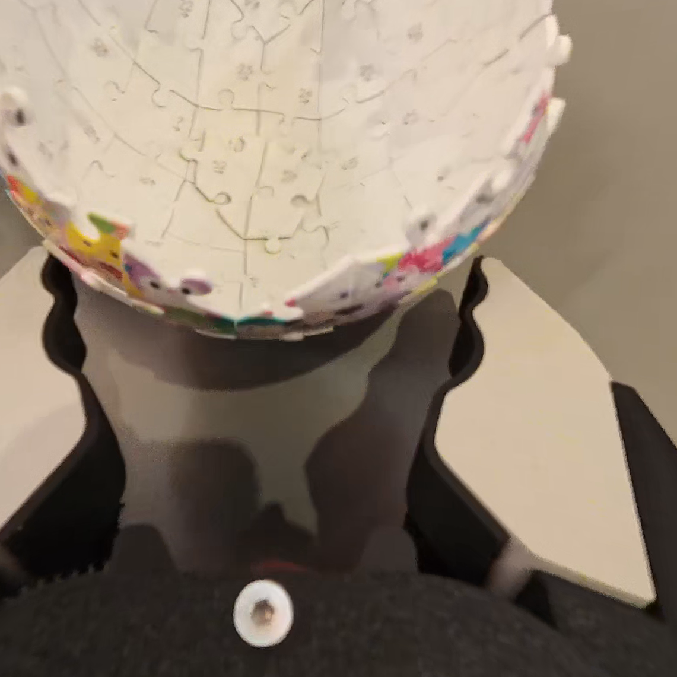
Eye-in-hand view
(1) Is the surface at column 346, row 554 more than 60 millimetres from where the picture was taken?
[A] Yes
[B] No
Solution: A
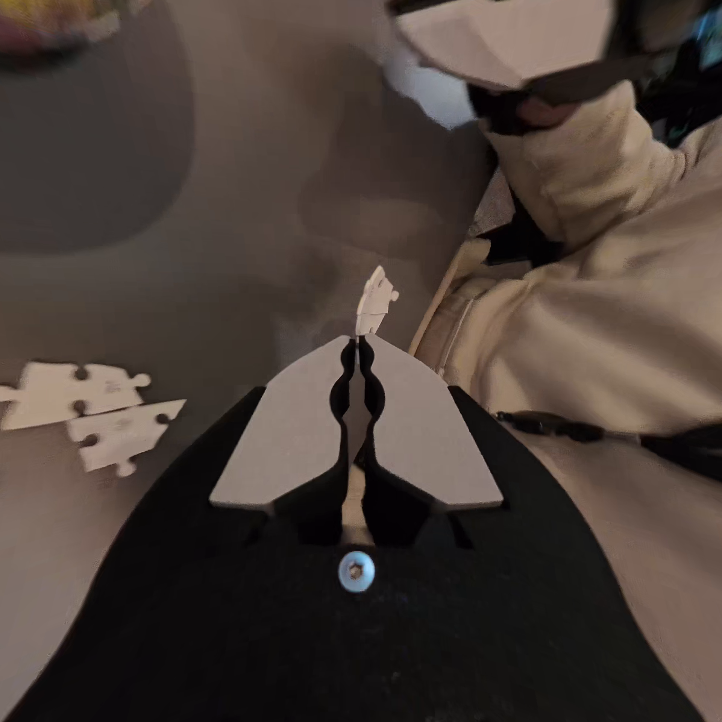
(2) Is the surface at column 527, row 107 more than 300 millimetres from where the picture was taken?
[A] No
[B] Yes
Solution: A
